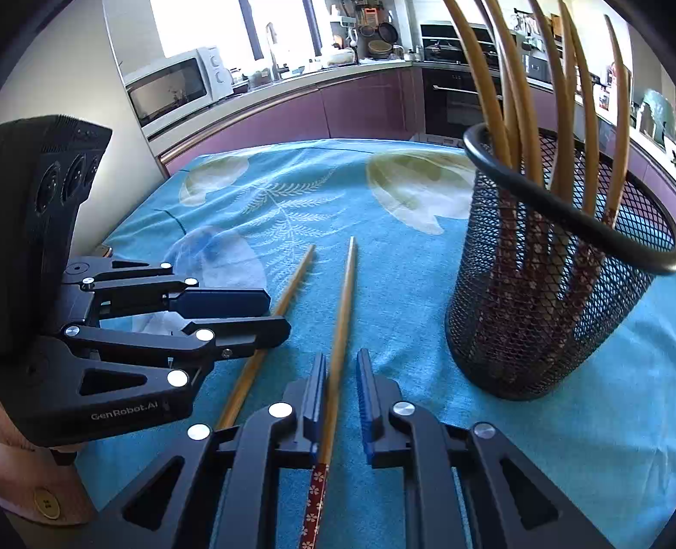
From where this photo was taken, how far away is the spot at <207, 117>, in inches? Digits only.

22.1

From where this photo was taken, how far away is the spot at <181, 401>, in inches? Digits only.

2.7

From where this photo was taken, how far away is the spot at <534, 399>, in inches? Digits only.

3.5

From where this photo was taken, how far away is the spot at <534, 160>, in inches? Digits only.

2.8

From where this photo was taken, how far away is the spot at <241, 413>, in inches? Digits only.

4.5

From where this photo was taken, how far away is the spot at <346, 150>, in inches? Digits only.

10.9

